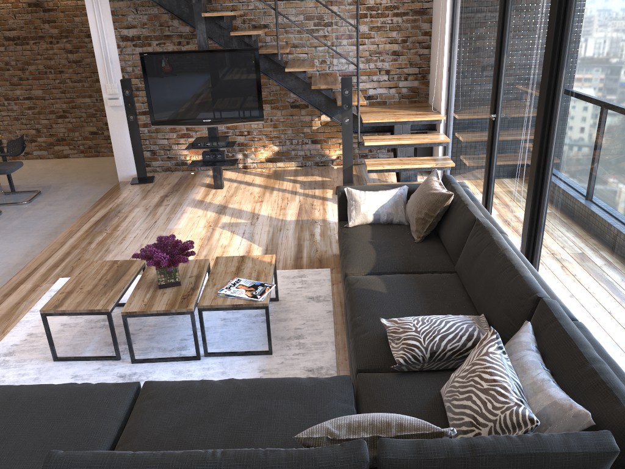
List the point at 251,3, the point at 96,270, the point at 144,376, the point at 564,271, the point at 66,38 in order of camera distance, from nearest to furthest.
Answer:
the point at 144,376
the point at 564,271
the point at 96,270
the point at 251,3
the point at 66,38

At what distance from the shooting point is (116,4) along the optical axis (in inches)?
242

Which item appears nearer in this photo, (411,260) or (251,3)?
(411,260)

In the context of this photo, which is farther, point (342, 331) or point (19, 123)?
point (19, 123)

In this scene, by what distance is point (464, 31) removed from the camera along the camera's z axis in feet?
16.9

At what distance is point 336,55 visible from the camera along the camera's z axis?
544 cm

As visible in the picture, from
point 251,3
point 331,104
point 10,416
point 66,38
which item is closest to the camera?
point 10,416

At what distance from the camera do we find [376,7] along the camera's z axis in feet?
20.2

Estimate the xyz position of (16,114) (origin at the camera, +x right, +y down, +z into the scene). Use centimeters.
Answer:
(-459, -199, 839)

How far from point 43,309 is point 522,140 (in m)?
3.29

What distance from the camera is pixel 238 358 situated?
3.15 m

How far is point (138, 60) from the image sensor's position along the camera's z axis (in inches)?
252

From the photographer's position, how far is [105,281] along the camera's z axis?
3.36 m

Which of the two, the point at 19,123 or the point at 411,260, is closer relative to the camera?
the point at 411,260

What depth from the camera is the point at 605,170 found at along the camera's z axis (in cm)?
273

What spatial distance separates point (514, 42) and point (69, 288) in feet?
11.3

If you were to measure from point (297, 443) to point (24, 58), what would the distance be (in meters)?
8.15

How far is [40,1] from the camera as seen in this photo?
7.74 meters

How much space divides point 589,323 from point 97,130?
769 centimetres

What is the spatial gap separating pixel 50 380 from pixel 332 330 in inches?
65.0

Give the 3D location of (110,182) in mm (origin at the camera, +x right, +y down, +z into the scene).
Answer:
(-2722, -808, 7303)

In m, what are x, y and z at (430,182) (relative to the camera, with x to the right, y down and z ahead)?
(0.83, -0.43, 3.81)

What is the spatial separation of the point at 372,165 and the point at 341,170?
3.98ft
